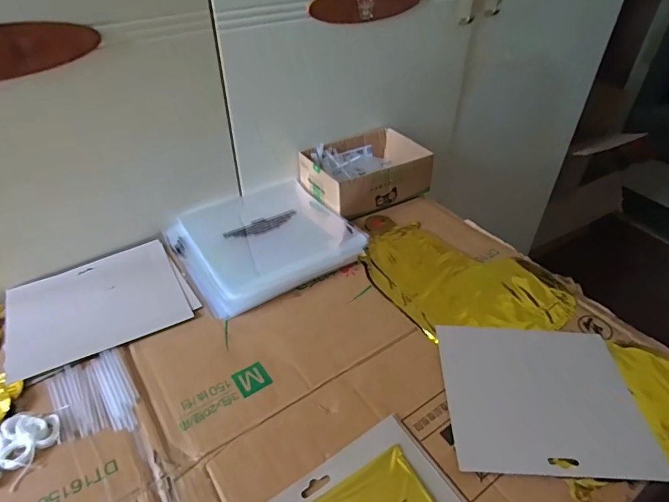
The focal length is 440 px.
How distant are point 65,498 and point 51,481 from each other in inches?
0.89

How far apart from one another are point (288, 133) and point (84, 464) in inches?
21.65

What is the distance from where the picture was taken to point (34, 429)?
1.353 feet

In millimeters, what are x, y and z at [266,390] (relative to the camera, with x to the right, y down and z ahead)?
(-70, 144, 456)

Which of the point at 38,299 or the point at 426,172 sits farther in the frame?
the point at 426,172

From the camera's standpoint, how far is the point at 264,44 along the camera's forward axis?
684mm

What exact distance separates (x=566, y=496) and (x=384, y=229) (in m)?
0.400

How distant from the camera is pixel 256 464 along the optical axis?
40.1cm

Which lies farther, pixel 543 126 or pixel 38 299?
pixel 543 126

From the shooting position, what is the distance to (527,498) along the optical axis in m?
0.385

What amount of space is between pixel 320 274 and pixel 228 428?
0.234 meters

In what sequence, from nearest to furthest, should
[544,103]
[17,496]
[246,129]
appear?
[17,496] < [246,129] < [544,103]

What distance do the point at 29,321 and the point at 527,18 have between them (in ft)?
4.074

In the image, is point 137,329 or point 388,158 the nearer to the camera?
point 137,329

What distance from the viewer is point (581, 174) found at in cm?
169.7

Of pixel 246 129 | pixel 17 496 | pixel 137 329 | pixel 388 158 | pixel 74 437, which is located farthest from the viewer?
pixel 388 158

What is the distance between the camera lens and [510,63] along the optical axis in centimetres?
121.9

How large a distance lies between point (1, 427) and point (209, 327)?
0.212 meters

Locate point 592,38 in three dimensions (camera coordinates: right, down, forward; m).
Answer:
(0.613, -0.506, 1.047)

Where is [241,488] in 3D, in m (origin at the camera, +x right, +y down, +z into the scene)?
(-0.081, 0.206, 0.384)

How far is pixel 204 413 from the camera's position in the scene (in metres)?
0.437

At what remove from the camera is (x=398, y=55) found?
0.771 metres

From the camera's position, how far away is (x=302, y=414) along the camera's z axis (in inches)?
17.19
